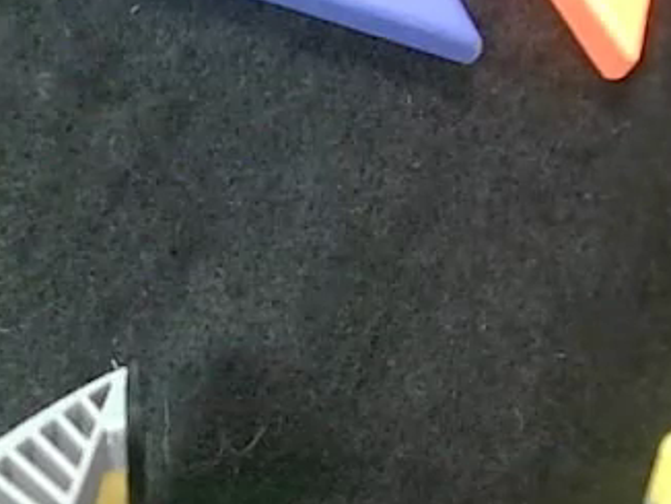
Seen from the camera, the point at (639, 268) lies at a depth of 14.7cm.
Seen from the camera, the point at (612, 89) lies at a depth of 15.0cm.
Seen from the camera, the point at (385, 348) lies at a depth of 14.1cm.
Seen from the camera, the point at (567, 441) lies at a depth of 14.2cm.
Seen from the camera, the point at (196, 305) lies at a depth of 13.8cm.
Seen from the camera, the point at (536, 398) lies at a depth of 14.2cm.
